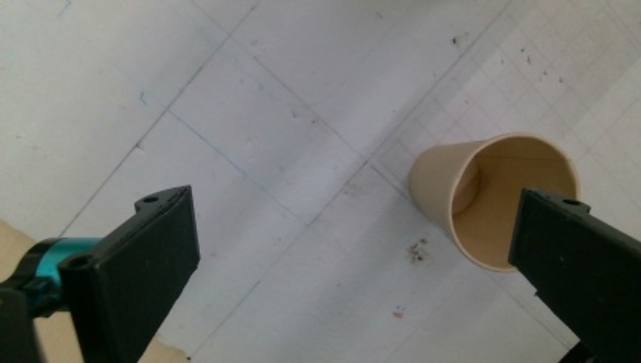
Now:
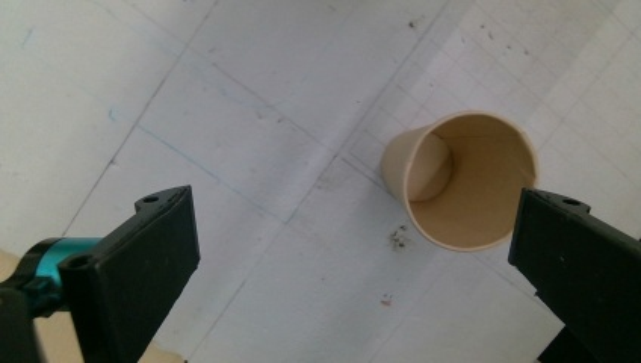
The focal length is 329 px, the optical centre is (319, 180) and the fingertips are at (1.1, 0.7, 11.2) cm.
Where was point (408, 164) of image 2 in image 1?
[456, 178]
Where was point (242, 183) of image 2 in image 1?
[269, 181]
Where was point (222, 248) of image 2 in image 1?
[241, 245]
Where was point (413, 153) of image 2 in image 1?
[463, 168]
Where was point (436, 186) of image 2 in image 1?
[461, 203]
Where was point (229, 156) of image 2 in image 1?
[258, 152]
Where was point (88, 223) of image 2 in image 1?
[105, 206]
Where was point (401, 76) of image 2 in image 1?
[438, 90]
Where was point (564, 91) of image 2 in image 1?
[592, 122]
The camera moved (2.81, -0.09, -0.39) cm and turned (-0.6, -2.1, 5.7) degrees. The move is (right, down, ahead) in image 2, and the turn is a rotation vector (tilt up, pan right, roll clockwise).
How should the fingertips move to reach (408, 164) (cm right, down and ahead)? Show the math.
In image 1: (456, 178)
Lens distortion: small
Without the rotation = (456, 178) rotated by (0.6, 2.1, -5.7) degrees = (469, 160)
Disparity in x = 469 − 408 = 61 px
Pixels from centre = 469 − 319 = 150 px
Depth = (focal length × move right − pixels from centre × move ahead) / disparity = (329 × 2.81 − 150 × (-0.39)) / 61 = (924.49 − (-58.5)) / 61 = 982.99 / 61 = 16.1 cm
Right of the camera = (x − centre x) × depth / focal length = (408 − 319) × 16.1 / 329 = 4.4 cm
Down from the camera = (y − centre y) × depth / focal length = (164 − 180) × 16.1 / 329 = -0.8 cm
From the fingertips = (right, down, depth) − fingertips = (4.4, -0.8, 16.1) − (1.1, 0.7, 11.2) = (3.3, -1.5, 4.9) cm
If I closed now, would that point be between the fingertips? no
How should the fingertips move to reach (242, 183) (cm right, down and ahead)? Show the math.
In image 1: (269, 181)
Lens distortion: small
Without the rotation = (269, 181) rotated by (0.6, 2.1, -5.7) degrees = (281, 182)
Disparity in x = 281 − 242 = 39 px
Pixels from centre = 281 − 319 = -38 px
Depth = (focal length × move right − pixels from centre × move ahead) / disparity = (329 × 2.81 − (-38) × (-0.39)) / 39 = (924.49 − 14.82) / 39 = 909.67 / 39 = 23.3 cm
Right of the camera = (x − centre x) × depth / focal length = (242 − 319) × 23.3 / 329 = -5.5 cm
Down from the camera = (y − centre y) × depth / focal length = (183 − 180) × 23.3 / 329 = 0.2 cm
From the fingertips = (right, down, depth) − fingertips = (-5.5, 0.2, 23.3) − (1.1, 0.7, 11.2) = (-6.6, -0.5, 12.1) cm
If I closed now, would that point be between the fingertips? no
